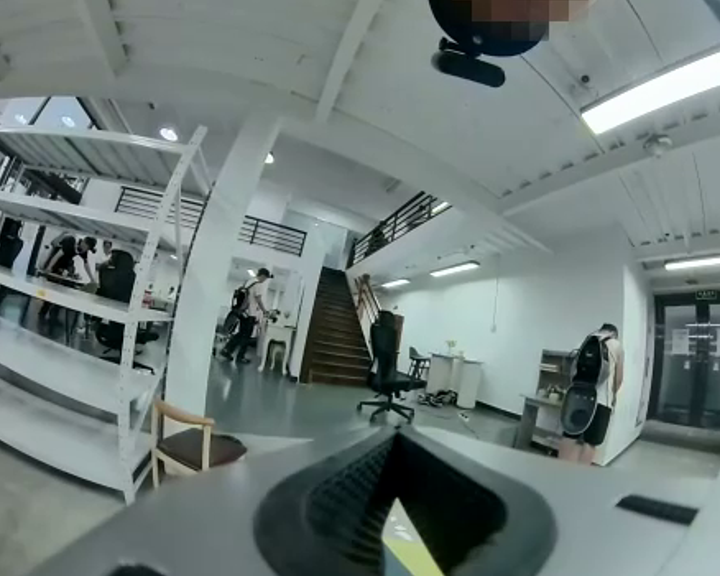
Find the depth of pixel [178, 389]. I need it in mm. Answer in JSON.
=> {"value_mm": 1282}
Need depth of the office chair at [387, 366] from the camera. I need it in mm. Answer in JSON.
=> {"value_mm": 2286}
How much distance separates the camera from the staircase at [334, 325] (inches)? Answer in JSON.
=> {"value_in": 162.9}
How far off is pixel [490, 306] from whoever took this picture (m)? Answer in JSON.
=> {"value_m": 3.429}
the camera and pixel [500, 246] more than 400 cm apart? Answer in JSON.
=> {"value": false}
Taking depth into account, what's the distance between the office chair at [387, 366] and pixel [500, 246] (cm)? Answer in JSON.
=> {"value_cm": 250.7}
